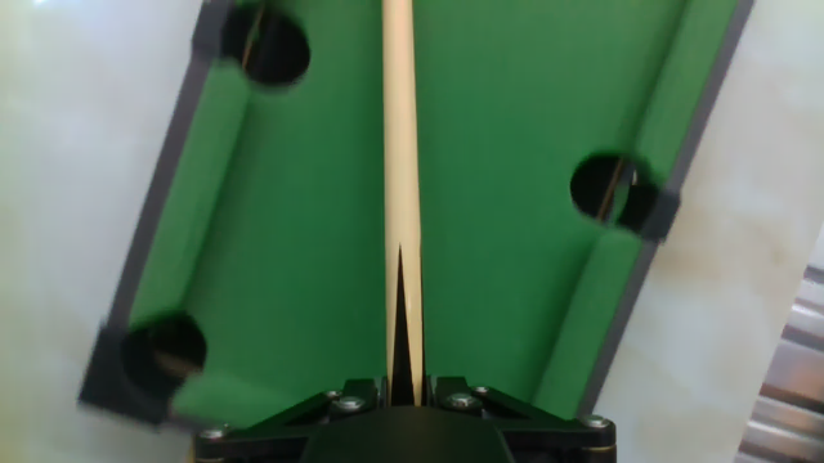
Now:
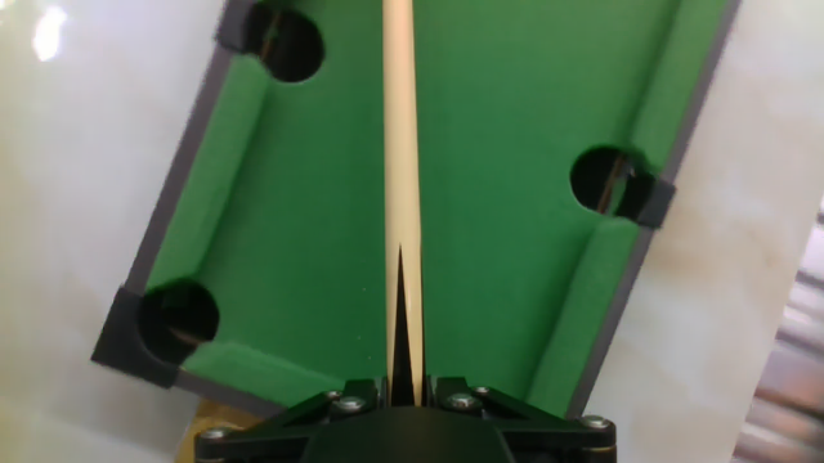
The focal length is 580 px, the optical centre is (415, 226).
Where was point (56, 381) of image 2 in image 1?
[45, 405]
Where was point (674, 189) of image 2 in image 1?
[678, 201]
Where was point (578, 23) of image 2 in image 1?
[578, 22]
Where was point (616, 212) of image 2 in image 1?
[618, 220]
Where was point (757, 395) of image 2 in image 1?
[762, 393]
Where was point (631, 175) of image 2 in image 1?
[634, 181]
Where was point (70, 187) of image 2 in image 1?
[46, 206]
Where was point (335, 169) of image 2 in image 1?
[323, 187]
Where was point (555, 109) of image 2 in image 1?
[554, 116]
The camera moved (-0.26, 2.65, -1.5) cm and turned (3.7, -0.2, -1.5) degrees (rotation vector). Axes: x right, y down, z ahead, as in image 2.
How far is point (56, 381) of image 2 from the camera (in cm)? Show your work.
Match in image 1: (45, 405)
Lens distortion: small
With the camera's turn undone = (45, 405) rotated by (-3.7, 0.2, 1.5) degrees = (35, 436)
Disparity in y = 436 - 381 = 55 px
Pixels from centre = 436 - 226 = 210 px
Depth = (focal length * move down - pixels from centre * move ahead) / disparity = (580 * 2.65 - 210 * (-1.5)) / 55 = (1537 - (-315)) / 55 = 1852 / 55 = 33.7 cm
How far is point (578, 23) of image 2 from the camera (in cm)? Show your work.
Match in image 1: (578, 22)
Lens distortion: small
With the camera's turn undone = (578, 22) rotated by (-3.7, 0.2, 1.5) degrees = (582, 67)
Disparity in y = 67 - 23 = 44 px
Pixels from centre = 67 - 226 = -159 px
Depth = (focal length * move down - pixels from centre * move ahead) / disparity = (580 * 2.65 - (-159) * (-1.5)) / 44 = (1537 - 238.5) / 44 = 1298.5 / 44 = 29.5 cm
